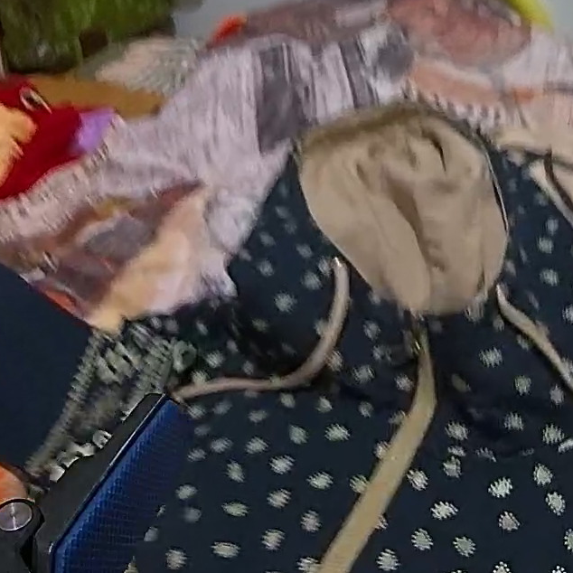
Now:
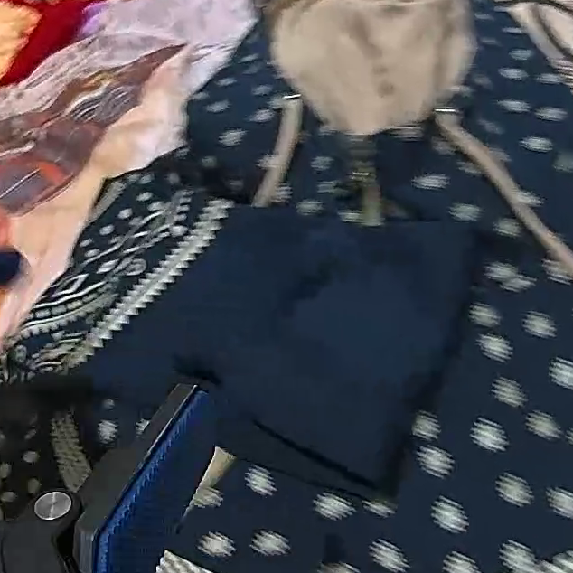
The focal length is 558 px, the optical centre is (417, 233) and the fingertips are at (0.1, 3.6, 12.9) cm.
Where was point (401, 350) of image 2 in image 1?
[480, 507]
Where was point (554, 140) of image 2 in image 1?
out of view
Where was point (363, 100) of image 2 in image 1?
[412, 272]
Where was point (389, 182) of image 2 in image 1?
[450, 355]
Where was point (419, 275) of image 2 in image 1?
[490, 443]
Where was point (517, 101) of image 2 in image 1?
[552, 273]
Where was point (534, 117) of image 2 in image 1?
[571, 290]
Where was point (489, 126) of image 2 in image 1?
[532, 299]
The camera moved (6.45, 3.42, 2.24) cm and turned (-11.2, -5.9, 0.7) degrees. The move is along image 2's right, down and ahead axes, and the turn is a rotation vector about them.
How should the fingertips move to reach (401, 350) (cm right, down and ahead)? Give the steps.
In image 1: (480, 507)
Lens distortion: noticeable, but triangulation still works here
With the camera's turn undone = (480, 507) rotated by (11.2, 5.9, -0.7) degrees = (535, 384)
Parallax in x = 535 - 401 = 134 px
Pixels from centre = 535 - 417 = 118 px
Depth = (focal length · move right - pixels from centre · move ahead) / parallax = (558 · 6.45 - 118 · 2.24) / 134 = (3599.1 - 264.32) / 134 = 3334.78 / 134 = 24.9 cm
Right of the camera = (x - centre x) · depth / focal length = (401 - 417) · 24.9 / 558 = -0.7 cm
Down from the camera = (y - centre y) · depth / focal length = (350 - 233) · 24.9 / 558 = 5.2 cm
From the fingertips = (right, down, depth) - fingertips = (-0.7, 5.2, 24.9) - (0.1, 3.6, 12.9) = (-0.8, 1.6, 12.0) cm
Is that point where the fingertips would close? no
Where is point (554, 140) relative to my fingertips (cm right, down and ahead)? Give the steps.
In image 1: out of view, so can't triangulate
Depth ≈ 29.4 cm
Right of the camera ≈ 7.5 cm
Down from the camera ≈ -5.1 cm
From the fingertips = (right, down, depth) - fingertips = (7.5, -5.1, 29.4) - (0.1, 3.6, 12.9) = (7.4, -8.7, 16.5) cm
Is that point where the fingertips would close? no
